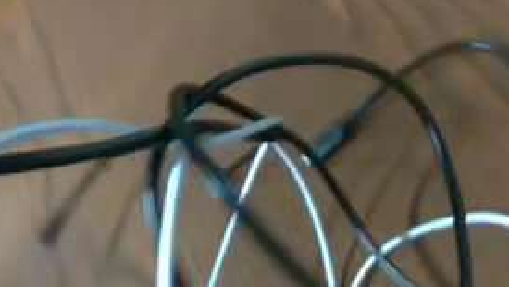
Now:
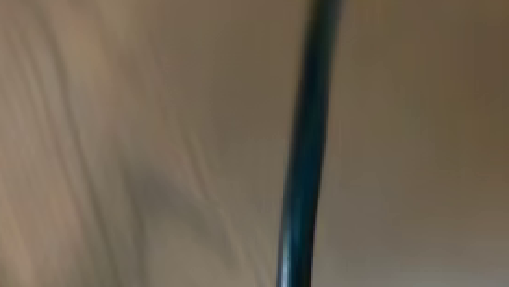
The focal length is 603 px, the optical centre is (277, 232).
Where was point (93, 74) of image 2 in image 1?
[72, 184]
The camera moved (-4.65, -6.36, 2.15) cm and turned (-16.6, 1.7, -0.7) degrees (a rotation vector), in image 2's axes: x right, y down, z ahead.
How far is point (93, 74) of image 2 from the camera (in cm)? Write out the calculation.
Same point in image 1: (72, 184)
Lens distortion: small
With the camera's turn undone = (72, 184) rotated by (16.6, -1.7, 0.7) degrees = (38, -6)
Parallax in y = -6 - 74 = -80 px
Pixels from centre = -6 - 232 = -238 px
Depth = (focal length × move down - pixels from centre × move ahead) / parallax = (603 × (-6.36) - (-238) × 2.15) / (-80) = (-3835.08 - (-511.7)) / (-80) = -3323.38 / (-80) = 41.5 cm
